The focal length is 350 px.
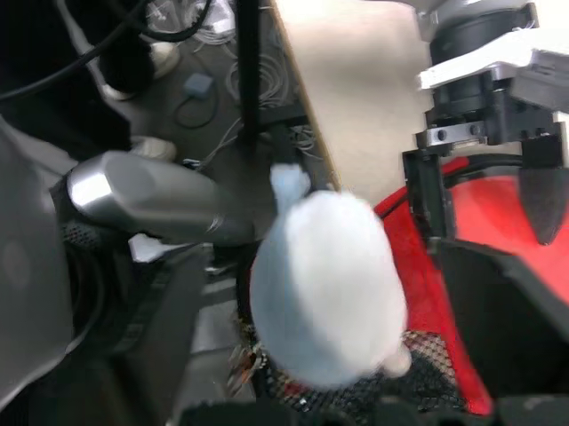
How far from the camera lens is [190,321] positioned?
8.8 centimetres

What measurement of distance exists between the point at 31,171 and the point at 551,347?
330 mm

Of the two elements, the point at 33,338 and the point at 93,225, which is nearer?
the point at 33,338

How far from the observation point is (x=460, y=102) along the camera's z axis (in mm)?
189

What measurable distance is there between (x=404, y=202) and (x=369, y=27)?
0.593 feet

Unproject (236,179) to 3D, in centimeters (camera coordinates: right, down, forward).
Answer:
(-13.4, -10.1, 107.3)

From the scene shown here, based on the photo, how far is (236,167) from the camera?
108.4 cm

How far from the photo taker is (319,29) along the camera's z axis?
0.311 m

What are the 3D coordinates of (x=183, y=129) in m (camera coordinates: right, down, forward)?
(-0.300, -0.262, 1.091)

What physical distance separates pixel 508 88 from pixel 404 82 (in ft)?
0.453

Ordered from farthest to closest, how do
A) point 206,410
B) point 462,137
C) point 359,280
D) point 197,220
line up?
point 197,220 > point 462,137 > point 359,280 > point 206,410

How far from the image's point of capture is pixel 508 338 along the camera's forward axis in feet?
0.235

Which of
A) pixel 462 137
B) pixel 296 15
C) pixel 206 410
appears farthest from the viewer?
pixel 296 15

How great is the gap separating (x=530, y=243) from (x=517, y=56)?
0.143m

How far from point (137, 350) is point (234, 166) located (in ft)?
3.426

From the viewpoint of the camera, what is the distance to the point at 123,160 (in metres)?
0.355

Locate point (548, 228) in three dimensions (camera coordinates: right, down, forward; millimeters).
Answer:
(179, 10, 229)

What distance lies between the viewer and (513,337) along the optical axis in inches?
2.76

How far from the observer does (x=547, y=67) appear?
5.70 inches

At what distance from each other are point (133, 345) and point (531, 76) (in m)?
0.185

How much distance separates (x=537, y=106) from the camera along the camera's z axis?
17.5 cm

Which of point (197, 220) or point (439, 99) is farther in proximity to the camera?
point (197, 220)
